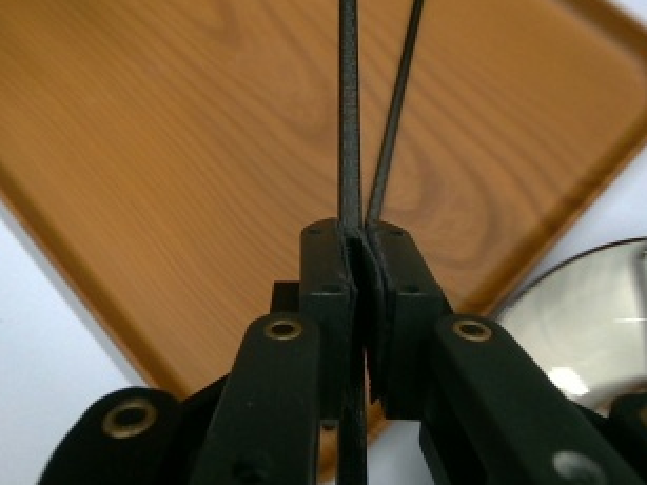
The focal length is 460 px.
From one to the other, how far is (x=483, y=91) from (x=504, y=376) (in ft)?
0.590

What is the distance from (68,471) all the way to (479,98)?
210 mm

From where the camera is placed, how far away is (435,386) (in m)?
0.075

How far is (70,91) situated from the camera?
0.664 feet

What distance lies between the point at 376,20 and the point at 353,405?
19.5 centimetres

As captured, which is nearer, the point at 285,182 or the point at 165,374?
the point at 165,374

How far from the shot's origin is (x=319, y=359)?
6.6cm

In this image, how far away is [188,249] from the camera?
0.183 meters

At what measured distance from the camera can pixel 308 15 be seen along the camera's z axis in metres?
0.222

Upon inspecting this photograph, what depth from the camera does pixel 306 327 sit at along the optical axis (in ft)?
0.239

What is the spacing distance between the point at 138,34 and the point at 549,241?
0.207 m

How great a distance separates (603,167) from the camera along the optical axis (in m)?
0.201

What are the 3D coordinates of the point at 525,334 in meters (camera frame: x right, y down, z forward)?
(0.072, 0.033, 0.164)

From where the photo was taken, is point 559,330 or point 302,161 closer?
point 559,330

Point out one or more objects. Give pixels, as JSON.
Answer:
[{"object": "held chopstick", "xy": [346, 114]}]

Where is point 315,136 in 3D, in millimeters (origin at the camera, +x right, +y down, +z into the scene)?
(-4, -47, 201)

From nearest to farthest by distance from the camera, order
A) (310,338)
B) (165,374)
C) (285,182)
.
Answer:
(310,338) → (165,374) → (285,182)

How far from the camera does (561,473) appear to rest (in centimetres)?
4.7
